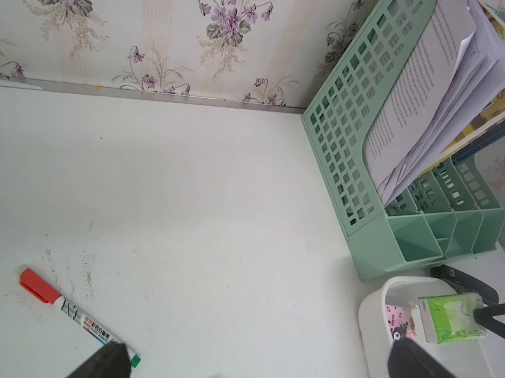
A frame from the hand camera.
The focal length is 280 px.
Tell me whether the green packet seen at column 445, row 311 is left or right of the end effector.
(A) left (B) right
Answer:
B
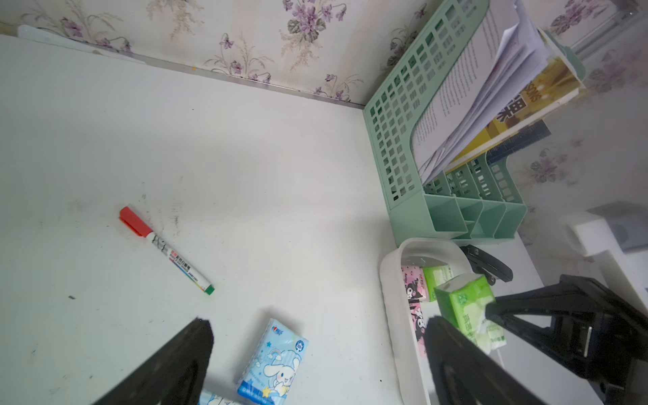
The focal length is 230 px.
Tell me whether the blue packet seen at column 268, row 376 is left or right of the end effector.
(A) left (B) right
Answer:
A
